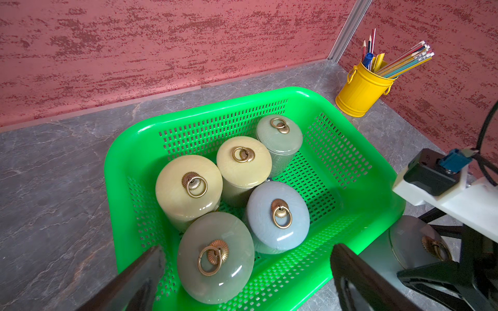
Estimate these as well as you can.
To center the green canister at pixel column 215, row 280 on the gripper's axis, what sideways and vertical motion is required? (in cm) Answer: left by 3.0, down by 8.8
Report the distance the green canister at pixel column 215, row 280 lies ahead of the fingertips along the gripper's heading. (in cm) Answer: 3.6
